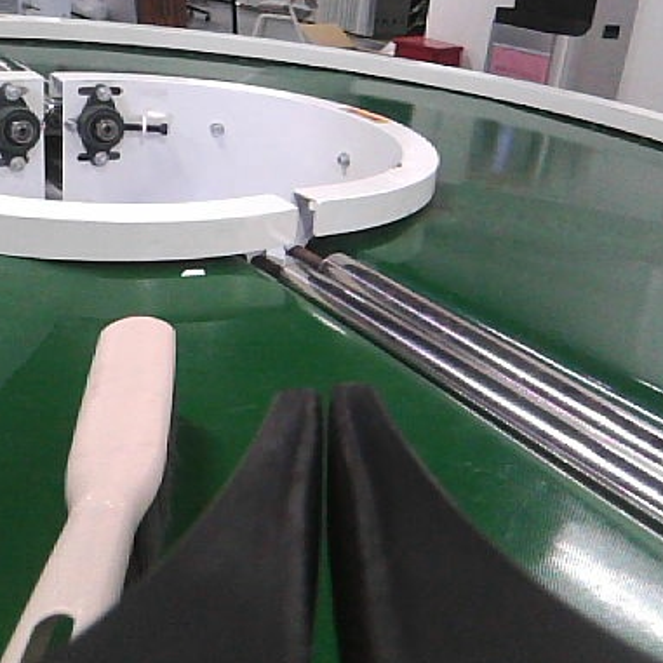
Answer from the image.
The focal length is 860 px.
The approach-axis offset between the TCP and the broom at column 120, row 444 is 7.1 inches.
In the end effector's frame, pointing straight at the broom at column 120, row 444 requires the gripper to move down.
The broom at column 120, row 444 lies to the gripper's left.
